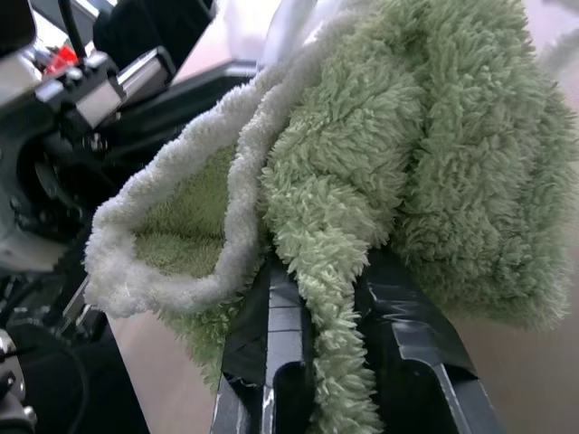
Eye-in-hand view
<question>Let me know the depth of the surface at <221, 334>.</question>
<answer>About 7.7 centimeters from the camera.</answer>
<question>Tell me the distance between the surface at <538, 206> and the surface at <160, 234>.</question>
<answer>That's roughly 8.2 centimeters.</answer>
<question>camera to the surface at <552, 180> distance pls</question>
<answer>Approximately 6.8 centimeters.</answer>
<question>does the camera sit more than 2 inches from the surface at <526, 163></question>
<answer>yes</answer>
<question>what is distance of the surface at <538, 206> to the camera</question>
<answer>Close to 6.8 centimeters.</answer>
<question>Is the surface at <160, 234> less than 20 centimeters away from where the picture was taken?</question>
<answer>yes</answer>
